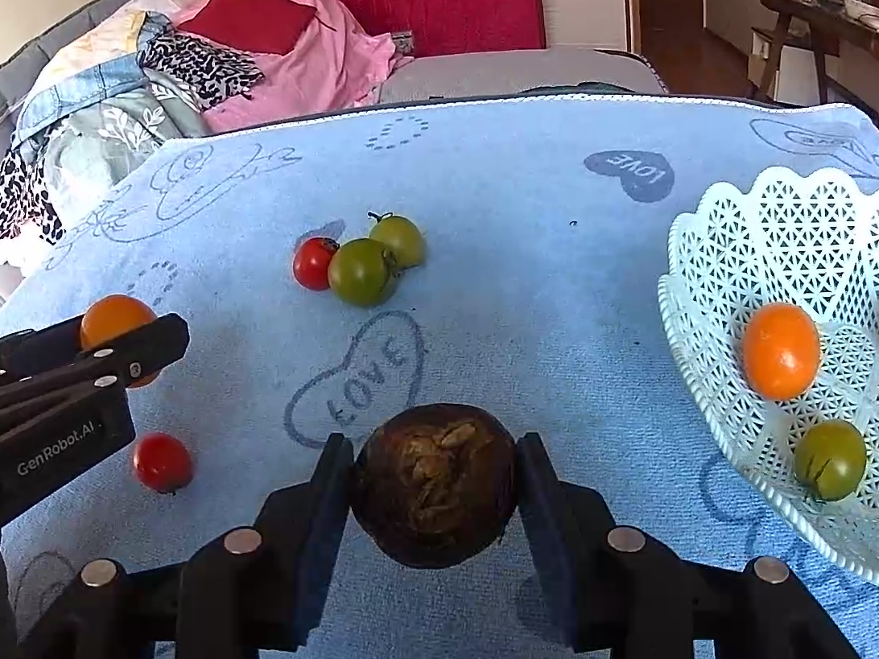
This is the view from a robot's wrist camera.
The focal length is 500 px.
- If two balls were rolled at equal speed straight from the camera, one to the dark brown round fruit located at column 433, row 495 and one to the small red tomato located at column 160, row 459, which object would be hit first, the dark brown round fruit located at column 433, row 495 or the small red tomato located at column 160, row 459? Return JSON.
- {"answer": "the dark brown round fruit"}
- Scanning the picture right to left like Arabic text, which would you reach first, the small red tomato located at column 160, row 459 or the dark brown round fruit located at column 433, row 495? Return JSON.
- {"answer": "the dark brown round fruit"}
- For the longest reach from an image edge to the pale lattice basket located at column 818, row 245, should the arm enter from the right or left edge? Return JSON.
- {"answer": "left"}
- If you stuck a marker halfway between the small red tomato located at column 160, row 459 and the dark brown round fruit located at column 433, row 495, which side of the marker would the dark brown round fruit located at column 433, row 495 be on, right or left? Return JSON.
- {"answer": "right"}
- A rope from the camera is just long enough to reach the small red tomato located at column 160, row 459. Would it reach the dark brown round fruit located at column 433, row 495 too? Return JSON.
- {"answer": "yes"}
